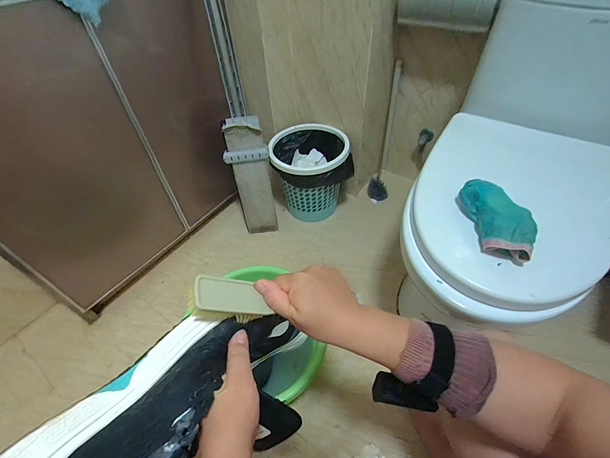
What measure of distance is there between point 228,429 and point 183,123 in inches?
37.87

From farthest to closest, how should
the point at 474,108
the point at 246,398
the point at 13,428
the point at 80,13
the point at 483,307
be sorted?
the point at 474,108
the point at 13,428
the point at 80,13
the point at 483,307
the point at 246,398

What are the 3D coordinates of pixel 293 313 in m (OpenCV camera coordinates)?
(-0.012, 0.092, 0.327)

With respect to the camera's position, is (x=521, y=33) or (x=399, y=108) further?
(x=399, y=108)

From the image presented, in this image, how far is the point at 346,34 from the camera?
803 millimetres

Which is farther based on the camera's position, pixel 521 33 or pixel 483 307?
pixel 521 33

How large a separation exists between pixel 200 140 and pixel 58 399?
0.834 meters

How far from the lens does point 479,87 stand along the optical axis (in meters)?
1.206

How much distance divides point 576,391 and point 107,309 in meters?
1.079

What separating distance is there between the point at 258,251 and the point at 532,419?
2.802ft

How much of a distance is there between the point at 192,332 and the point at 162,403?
0.069m

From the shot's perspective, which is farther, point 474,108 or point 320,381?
point 474,108

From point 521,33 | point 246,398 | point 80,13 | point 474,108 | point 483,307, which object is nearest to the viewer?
point 246,398

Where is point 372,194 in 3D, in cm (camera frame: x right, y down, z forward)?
(26.3, -13.5, 116.2)

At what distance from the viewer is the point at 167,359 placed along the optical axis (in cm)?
29.9

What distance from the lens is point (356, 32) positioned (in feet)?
2.569

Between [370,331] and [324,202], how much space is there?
748 millimetres

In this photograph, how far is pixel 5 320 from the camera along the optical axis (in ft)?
2.759

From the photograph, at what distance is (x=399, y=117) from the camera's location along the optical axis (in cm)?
107.2

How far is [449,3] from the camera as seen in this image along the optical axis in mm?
752

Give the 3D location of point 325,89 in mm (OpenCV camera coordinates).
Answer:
(65, -446, 954)

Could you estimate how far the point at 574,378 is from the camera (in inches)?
10.66

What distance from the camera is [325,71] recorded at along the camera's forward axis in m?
0.909
